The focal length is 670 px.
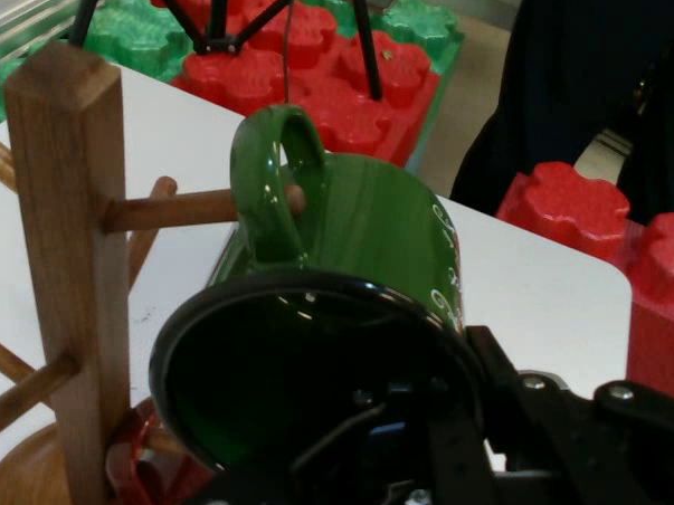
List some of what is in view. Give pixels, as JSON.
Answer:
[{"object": "green mug", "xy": [371, 238]}]

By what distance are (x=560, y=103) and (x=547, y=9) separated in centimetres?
12.1

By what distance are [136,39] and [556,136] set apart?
57.0 cm

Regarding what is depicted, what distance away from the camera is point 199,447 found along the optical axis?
0.589 feet

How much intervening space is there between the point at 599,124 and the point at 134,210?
32.79 inches

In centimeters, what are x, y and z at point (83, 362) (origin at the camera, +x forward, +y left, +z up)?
(24.6, 9.1, -4.0)

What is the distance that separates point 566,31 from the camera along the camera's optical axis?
0.84 meters

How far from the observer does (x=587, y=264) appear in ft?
2.16

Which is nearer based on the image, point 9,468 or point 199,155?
point 9,468

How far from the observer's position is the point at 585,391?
54.7cm

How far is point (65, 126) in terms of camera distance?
160mm

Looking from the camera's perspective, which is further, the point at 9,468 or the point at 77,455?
the point at 9,468

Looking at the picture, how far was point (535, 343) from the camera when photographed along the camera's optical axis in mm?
575

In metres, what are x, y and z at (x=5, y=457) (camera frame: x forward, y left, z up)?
(0.405, 0.196, -0.122)

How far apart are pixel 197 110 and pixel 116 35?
0.27 metres

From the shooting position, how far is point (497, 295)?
0.60 meters

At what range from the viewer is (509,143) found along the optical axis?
3.063 ft

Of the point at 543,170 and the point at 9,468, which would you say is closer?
the point at 9,468
